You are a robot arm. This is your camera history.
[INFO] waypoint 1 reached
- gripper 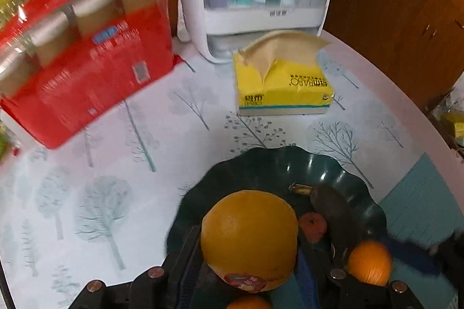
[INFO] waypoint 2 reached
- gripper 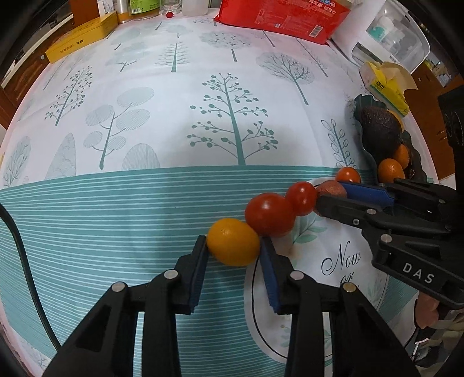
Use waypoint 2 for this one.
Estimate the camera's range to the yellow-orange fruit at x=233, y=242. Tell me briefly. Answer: Estimated at 3.9 inches.
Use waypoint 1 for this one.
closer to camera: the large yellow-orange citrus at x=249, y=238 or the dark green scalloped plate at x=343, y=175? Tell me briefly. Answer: That's the large yellow-orange citrus.
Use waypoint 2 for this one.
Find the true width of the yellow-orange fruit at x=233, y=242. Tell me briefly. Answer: Maybe 1.3 inches.
